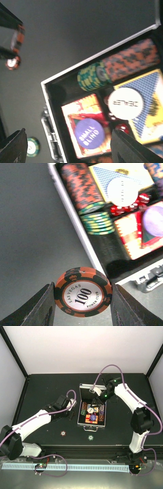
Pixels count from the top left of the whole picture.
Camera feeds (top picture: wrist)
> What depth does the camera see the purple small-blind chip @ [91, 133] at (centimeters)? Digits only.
21.5
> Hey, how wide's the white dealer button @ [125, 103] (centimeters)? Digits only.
4.8
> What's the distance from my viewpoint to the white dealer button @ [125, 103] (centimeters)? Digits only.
20.7
